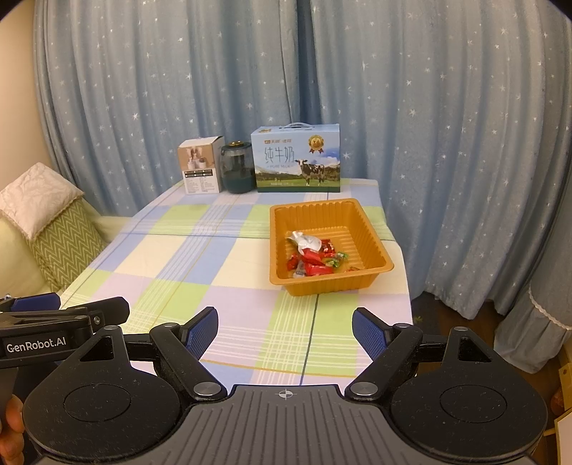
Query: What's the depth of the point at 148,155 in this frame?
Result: Roughly 112.9 cm from the viewpoint.
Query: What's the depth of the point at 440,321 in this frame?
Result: Roughly 125.4 cm from the viewpoint.
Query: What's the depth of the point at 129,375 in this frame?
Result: Roughly 5.7 cm from the viewpoint.
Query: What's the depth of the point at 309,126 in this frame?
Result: Roughly 81.7 cm from the viewpoint.
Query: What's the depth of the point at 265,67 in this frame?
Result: Roughly 77.9 cm from the viewpoint.
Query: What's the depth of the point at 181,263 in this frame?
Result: Roughly 61.3 cm from the viewpoint.
